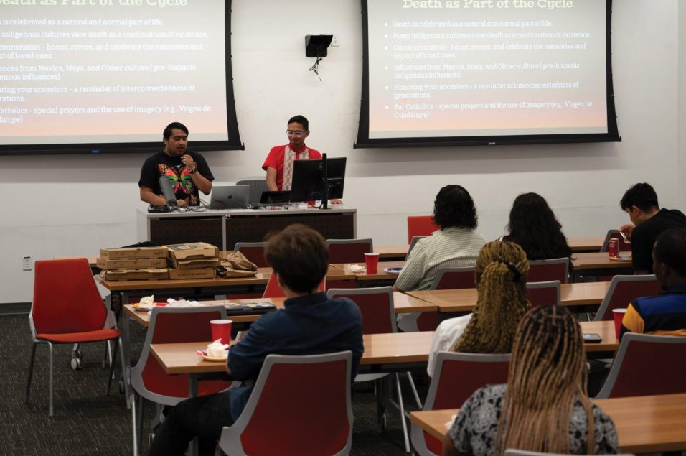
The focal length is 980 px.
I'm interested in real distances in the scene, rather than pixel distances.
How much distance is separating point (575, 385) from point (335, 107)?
823 cm

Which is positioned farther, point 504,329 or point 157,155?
point 157,155

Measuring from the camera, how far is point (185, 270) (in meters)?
5.93

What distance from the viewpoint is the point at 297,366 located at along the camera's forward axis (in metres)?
3.21

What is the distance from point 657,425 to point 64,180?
7865 mm

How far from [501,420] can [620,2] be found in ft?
31.6

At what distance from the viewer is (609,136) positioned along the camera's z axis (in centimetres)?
1098

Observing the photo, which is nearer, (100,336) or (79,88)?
(100,336)

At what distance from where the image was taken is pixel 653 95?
11240mm

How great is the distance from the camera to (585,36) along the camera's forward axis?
35.5ft

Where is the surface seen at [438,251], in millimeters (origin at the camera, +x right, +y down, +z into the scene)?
(547, 136, 5659)

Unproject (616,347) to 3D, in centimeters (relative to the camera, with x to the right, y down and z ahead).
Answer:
(110, 48, 394)

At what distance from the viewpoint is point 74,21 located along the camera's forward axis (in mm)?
9469

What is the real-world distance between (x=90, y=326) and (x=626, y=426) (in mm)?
4195

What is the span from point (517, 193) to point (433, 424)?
27.3 ft

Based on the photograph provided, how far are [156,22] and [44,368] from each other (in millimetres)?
4012

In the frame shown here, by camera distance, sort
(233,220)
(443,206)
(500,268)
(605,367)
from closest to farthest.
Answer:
1. (500,268)
2. (605,367)
3. (443,206)
4. (233,220)

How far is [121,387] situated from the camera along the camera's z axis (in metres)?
6.33

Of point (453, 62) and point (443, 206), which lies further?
point (453, 62)

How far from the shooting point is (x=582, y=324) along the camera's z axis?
433 cm

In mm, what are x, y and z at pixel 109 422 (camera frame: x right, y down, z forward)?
(-1333, 1110, 5606)

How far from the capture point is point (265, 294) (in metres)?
5.39

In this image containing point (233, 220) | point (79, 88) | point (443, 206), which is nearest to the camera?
point (443, 206)
